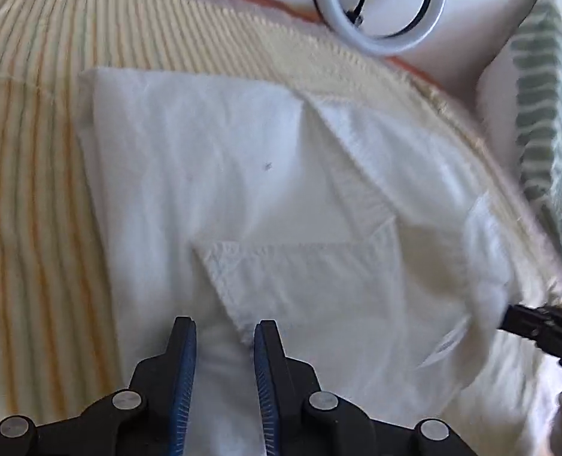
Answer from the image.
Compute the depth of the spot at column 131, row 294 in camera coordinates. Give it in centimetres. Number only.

11.1

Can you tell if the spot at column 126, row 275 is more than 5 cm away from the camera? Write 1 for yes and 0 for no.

1

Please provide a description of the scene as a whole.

A white cloth item, which appears to be a folded garment, lies on a surface with yellowish stripes. Black gripper parts with visible screws extend into view from the bottom, and another dark part is visible at the right edge. A pale, ring-shaped object appears at the top, and a green and white patterned area is visible at the upper right.

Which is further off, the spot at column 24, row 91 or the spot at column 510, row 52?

spot at column 510, row 52

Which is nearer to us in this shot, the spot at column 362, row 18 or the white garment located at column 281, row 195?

white garment located at column 281, row 195

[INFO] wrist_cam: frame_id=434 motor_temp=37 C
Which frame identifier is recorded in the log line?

Frame 434.

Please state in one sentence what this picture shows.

The picture shows a piece of white fabric, apparently a garment, lying on a yellowish striped surface, with black gripper fingers at the lower edge.

